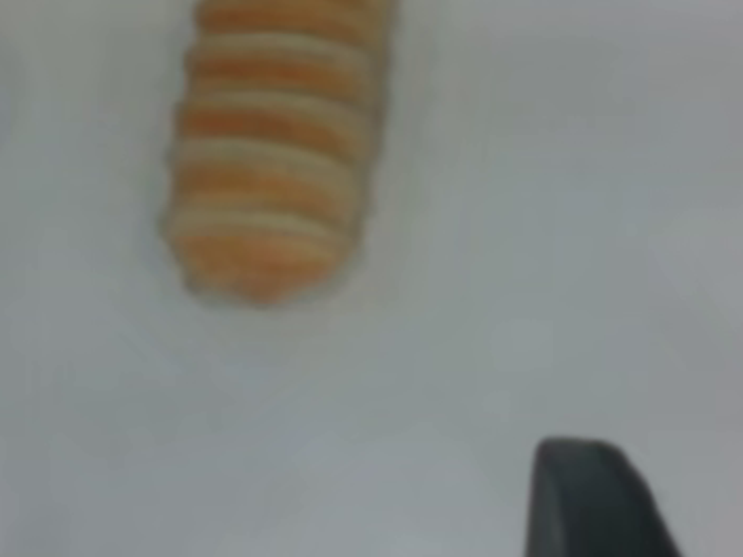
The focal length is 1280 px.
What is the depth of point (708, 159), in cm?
40.2
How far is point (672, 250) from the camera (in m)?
0.40
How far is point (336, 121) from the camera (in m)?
0.38
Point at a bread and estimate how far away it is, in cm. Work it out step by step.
Location: (288, 60)
Endpoints: (186, 68), (383, 93)
Apparent size = sqrt((383 - 186)^2 + (93 - 68)^2) = 199 px
Physical size: about 6.2 cm
Distance from the camera = focal length * physical size / apparent size = 1280 * 6.2 / 199 = 39.9 cm
